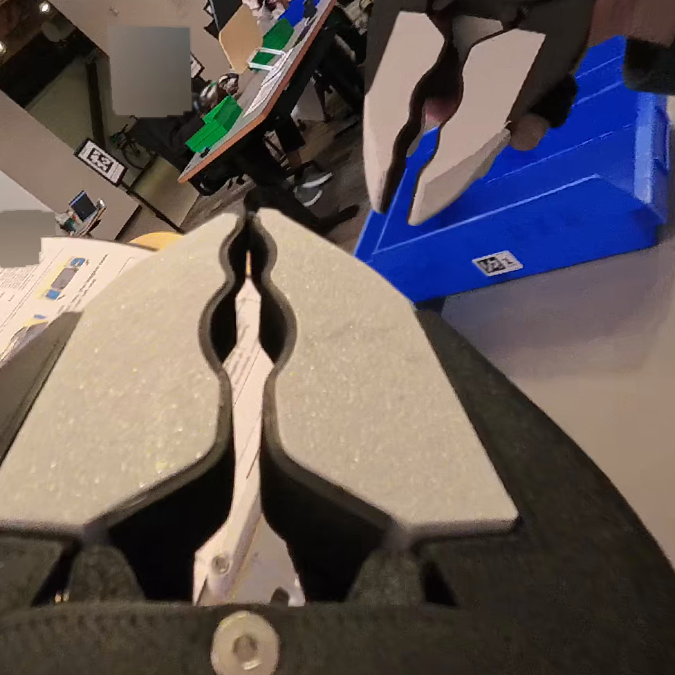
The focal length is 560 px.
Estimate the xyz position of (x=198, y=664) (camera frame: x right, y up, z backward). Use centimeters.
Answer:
(-1.3, -2.8, -5.1)

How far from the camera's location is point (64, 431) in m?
0.070

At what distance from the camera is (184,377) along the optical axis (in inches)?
3.17

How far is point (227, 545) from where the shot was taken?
0.379 meters

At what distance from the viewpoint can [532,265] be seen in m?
0.589

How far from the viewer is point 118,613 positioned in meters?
0.053

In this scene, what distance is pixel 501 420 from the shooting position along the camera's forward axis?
8.2 centimetres

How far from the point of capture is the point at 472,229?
0.555m

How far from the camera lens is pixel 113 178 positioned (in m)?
3.109

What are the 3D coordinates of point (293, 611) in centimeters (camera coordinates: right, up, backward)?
(-0.5, -2.5, -5.6)

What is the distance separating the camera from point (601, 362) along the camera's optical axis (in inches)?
19.59

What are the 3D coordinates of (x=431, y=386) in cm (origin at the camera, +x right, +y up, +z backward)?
(1.2, -0.6, -8.5)
